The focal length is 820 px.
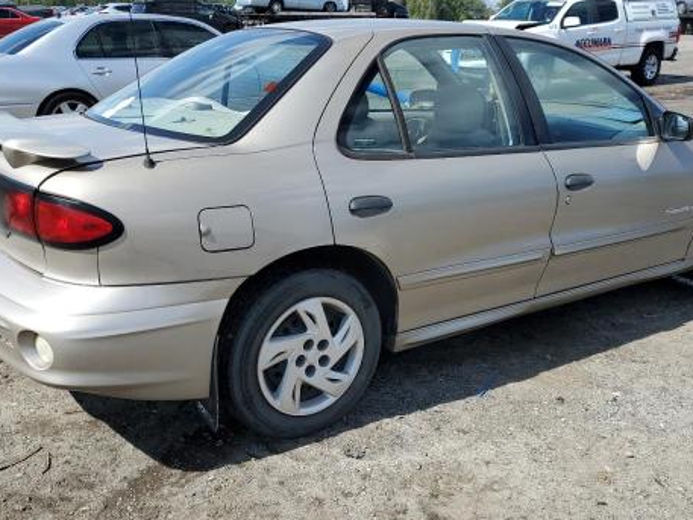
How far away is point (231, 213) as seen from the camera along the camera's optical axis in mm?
2894

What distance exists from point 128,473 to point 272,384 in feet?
2.06

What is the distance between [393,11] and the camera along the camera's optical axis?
34.4m

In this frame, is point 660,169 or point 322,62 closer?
point 322,62

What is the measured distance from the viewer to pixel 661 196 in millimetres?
4233

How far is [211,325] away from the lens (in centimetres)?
291

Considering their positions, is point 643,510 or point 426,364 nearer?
point 643,510

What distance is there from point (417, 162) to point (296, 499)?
55.7 inches

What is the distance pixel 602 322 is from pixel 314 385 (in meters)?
2.02

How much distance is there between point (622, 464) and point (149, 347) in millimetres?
1842

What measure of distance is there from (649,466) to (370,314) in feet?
4.03

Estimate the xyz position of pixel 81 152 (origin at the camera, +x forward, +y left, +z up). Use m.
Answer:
(2.79, 0.90, 0.36)

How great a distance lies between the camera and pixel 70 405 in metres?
3.56

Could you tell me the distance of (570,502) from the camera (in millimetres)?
2928

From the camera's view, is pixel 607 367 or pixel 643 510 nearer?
pixel 643 510

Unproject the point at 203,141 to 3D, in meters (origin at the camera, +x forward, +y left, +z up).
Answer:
(3.04, 0.53, 0.44)

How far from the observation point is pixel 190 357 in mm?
2901

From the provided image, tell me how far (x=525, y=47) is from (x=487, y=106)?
0.43 metres

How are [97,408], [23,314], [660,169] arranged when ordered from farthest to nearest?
[660,169] > [97,408] > [23,314]

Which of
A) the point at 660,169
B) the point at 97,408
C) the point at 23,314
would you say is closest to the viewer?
the point at 23,314

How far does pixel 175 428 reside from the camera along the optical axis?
3398mm

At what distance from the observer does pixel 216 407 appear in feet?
10.1

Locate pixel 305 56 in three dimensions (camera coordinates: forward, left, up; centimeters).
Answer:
(335, 17, 82)
